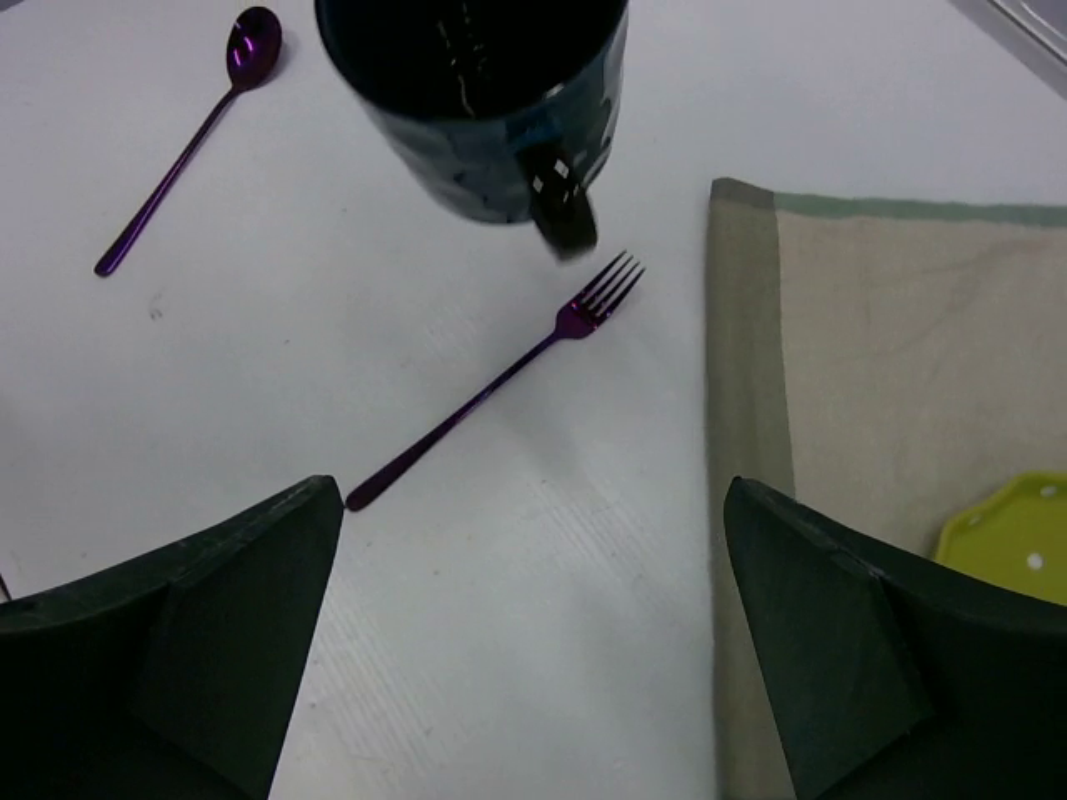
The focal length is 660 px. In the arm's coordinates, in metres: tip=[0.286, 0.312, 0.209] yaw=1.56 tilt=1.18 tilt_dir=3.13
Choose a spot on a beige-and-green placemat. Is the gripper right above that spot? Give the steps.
Beige-and-green placemat: pixel (887, 334)
Spot straight below the gripper: (537, 562)
Error right in the picture ~ 0.201 m
Error up in the picture ~ 0.124 m
Picture right, in the arm's axes = (cos(yaw), sin(yaw)) = (cos(1.56), sin(1.56)) = (0.011, 1.000)
Picture up, in the arm's axes = (-sin(yaw), cos(yaw)) = (-1.000, 0.011)
Move = error right * picture right + error up * picture up = 0.201 * (0.011, 1.000) + 0.124 * (-1.000, 0.011) = (-0.122, 0.202) m
Goal = tip + move = (0.286, 0.312) + (-0.122, 0.202) = (0.164, 0.514) m
Distance to move = sqrt((-0.122)**2 + 0.202**2) = 0.236 m
Lined up (within 0.02 m)? 0.236 >= 0.02, so no
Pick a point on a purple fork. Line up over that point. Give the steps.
Purple fork: pixel (594, 304)
Spot straight below the gripper: (537, 562)
Error right in the picture ~ 0.033 m
Error up in the picture ~ 0.146 m
Picture right, in the arm's axes = (cos(yaw), sin(yaw)) = (cos(1.56), sin(1.56)) = (0.011, 1.000)
Picture up, in the arm's axes = (-sin(yaw), cos(yaw)) = (-1.000, 0.011)
Move = error right * picture right + error up * picture up = 0.033 * (0.011, 1.000) + 0.146 * (-1.000, 0.011) = (-0.146, 0.035) m
Goal = tip + move = (0.286, 0.312) + (-0.146, 0.035) = (0.140, 0.347) m
Distance to move = sqrt((-0.146)**2 + 0.035**2) = 0.150 m
Lined up already (within 0.02 m)? 0.150 >= 0.02, so no
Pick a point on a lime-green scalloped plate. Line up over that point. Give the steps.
Lime-green scalloped plate: pixel (1006, 542)
Spot straight below the gripper: (537, 562)
Error right in the picture ~ 0.240 m
Error up in the picture ~ 0.008 m
Picture right, in the arm's axes = (cos(yaw), sin(yaw)) = (cos(1.56), sin(1.56)) = (0.011, 1.000)
Picture up, in the arm's axes = (-sin(yaw), cos(yaw)) = (-1.000, 0.011)
Move = error right * picture right + error up * picture up = 0.240 * (0.011, 1.000) + 0.008 * (-1.000, 0.011) = (-0.005, 0.240) m
Goal = tip + move = (0.286, 0.312) + (-0.005, 0.240) = (0.281, 0.552) m
Distance to move = sqrt((-0.005)**2 + 0.240**2) = 0.240 m
Lined up already (within 0.02 m)? 0.240 >= 0.02, so no
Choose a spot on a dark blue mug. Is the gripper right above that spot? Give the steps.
Dark blue mug: pixel (490, 92)
Spot straight below the gripper: (537, 562)
Error right in the picture ~ -0.013 m
Error up in the picture ~ 0.138 m
Picture right, in the arm's axes = (cos(yaw), sin(yaw)) = (cos(1.56), sin(1.56)) = (0.011, 1.000)
Picture up, in the arm's axes = (-sin(yaw), cos(yaw)) = (-1.000, 0.011)
Move = error right * picture right + error up * picture up = -0.013 * (0.011, 1.000) + 0.138 * (-1.000, 0.011) = (-0.138, -0.011) m
Goal = tip + move = (0.286, 0.312) + (-0.138, -0.011) = (0.148, 0.301) m
Distance to move = sqrt((-0.138)**2 + (-0.011)**2) = 0.138 m
Lined up (within 0.02 m)? 0.138 >= 0.02, so no
